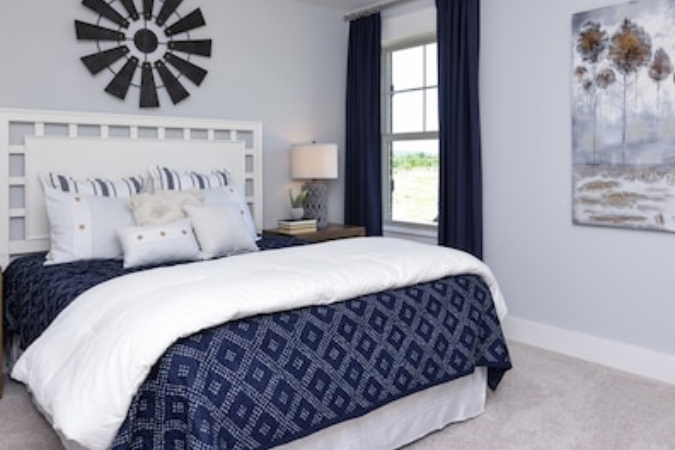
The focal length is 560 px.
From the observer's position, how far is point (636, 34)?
2.99 m

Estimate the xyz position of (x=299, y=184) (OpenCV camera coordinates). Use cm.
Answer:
(-31, -34, 463)

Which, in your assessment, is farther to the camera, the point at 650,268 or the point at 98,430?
the point at 650,268

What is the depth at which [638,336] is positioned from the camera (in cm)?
317

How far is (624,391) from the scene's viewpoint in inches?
115

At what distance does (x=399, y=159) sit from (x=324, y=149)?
79cm

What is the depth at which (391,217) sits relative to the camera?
15.9 ft

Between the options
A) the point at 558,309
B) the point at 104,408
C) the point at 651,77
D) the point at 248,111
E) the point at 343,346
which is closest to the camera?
the point at 104,408

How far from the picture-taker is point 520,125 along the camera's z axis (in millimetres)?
3632

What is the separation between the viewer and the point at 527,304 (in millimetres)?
3723

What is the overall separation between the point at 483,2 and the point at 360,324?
2635 mm

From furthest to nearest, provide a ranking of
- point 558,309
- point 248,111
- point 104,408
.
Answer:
point 248,111, point 558,309, point 104,408

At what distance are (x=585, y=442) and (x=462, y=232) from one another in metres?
1.74

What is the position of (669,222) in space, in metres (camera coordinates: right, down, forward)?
(1.77, -0.02, 2.96)

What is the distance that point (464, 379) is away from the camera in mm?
2598

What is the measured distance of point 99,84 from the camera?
362cm

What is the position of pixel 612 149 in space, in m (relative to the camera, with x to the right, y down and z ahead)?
(1.58, -0.44, 3.15)

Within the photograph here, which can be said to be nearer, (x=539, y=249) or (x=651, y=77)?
(x=651, y=77)

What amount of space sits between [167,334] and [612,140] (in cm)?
265

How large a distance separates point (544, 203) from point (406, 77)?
1684mm

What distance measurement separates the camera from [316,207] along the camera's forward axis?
173 inches

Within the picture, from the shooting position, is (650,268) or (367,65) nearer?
(650,268)

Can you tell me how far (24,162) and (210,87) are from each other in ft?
4.35
